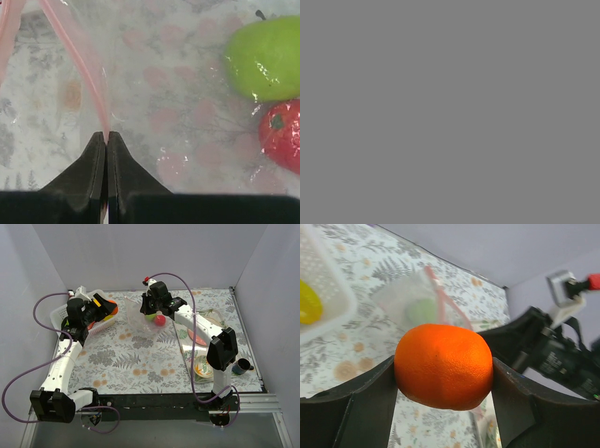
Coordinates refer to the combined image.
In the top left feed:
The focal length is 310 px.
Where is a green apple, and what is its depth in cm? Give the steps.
Pixel: (274, 58)
Edge pixels: (267, 19), (284, 100)
Size in the image = √((284 − 267)² + (100 − 19)²) = 83 px
Physical size ≈ 7.4 cm
Distance from the camera = focal length × physical size / size in the image = 310 × 7.4 / 83 = 27.6 cm
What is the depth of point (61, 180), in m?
0.087
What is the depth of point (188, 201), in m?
0.033
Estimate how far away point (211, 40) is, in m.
0.329
